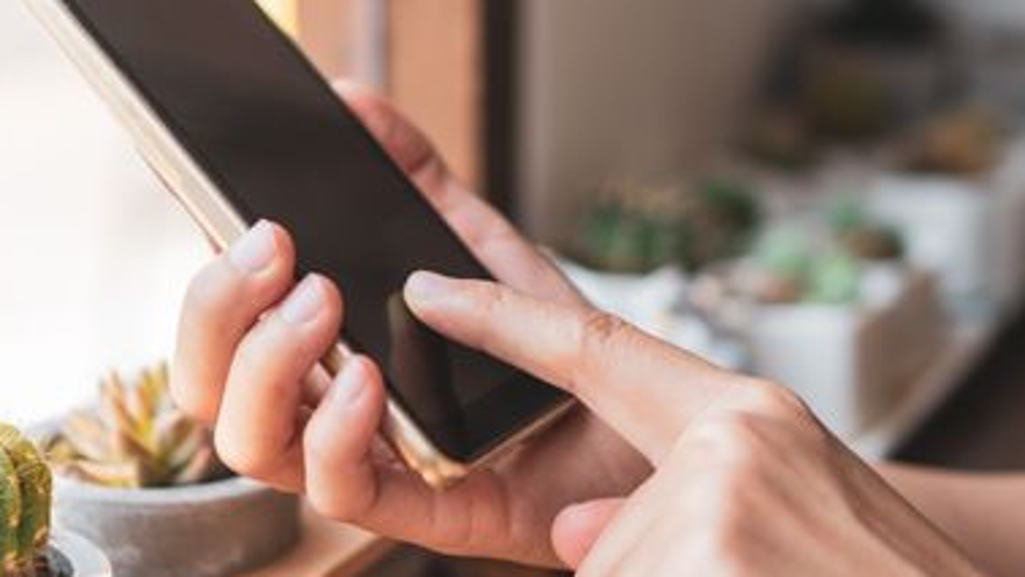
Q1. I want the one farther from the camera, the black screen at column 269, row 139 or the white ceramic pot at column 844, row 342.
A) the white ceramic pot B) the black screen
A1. A

